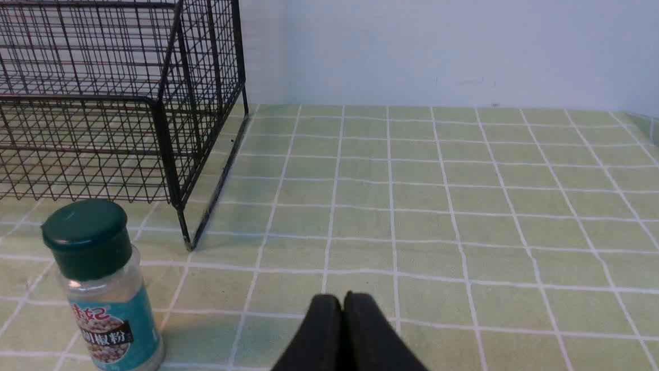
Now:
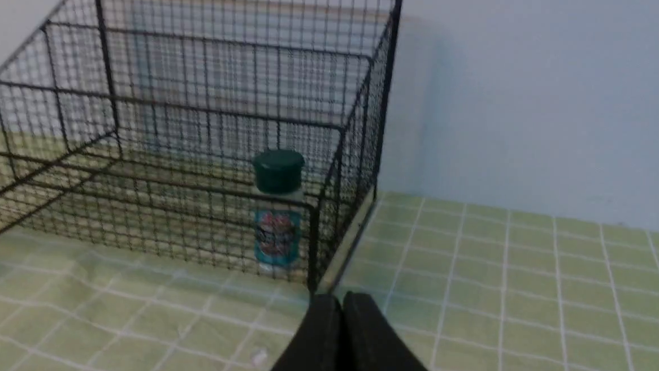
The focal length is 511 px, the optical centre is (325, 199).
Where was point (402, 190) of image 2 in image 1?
[279, 101]
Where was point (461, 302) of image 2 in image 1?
[350, 201]
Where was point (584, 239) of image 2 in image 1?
[463, 125]
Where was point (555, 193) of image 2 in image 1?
[432, 82]
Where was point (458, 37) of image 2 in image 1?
out of view
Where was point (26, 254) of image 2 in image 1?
out of view
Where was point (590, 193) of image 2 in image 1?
[465, 78]
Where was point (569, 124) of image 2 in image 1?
[437, 6]
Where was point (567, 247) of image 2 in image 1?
[448, 134]
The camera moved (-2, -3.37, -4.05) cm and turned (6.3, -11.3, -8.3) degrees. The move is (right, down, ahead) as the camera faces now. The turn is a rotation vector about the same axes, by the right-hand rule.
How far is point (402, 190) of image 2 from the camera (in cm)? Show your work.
Match in image 1: (279, 101)
Lens distortion: small
With the camera's turn undone = (279, 101) rotated by (-6.3, 11.3, 8.3) degrees = (390, 160)
Parallax in y = 160 - 190 = -30 px
Pixels from centre = 160 - 199 = -39 px
Depth = (focal length · move down - pixels from centre · move ahead) / parallax = (511 · (-3.37) - (-39) · (-4.05)) / (-30) = (-1722.07 - 157.95) / (-30) = -1880.02 / (-30) = 62.7 cm
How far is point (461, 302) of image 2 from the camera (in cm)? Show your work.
Match in image 1: (350, 201)
Lens distortion: small
With the camera's turn undone = (350, 201) rotated by (-6.3, 11.3, 8.3) degrees = (449, 270)
Parallax in y = 270 - 302 = -32 px
Pixels from centre = 270 - 199 = 71 px
Depth = (focal length · move down - pixels from centre · move ahead) / parallax = (511 · (-3.37) - 71 · (-4.05)) / (-32) = (-1722.07 - (-287.55)) / (-32) = -1434.52 / (-32) = 44.8 cm
